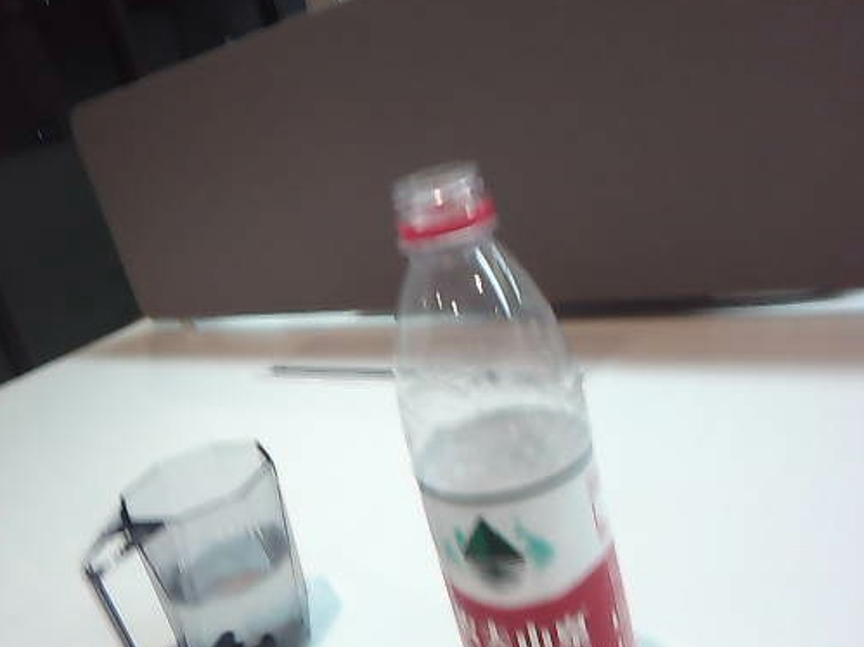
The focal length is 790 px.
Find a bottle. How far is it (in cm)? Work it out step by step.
Pixel: (516, 486)
Edges: (422, 496), (594, 460)
Apparent size = √((594 - 422)² + (496 - 460)²) = 176 px
Physical size ≈ 5.8 cm
Distance from the camera = focal length × physical size / apparent size = 790 × 5.8 / 176 = 26.0 cm
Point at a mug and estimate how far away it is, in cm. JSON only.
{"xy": [213, 559], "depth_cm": 37.0}
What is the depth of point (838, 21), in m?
0.512
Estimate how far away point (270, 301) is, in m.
1.030
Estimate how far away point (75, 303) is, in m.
3.094
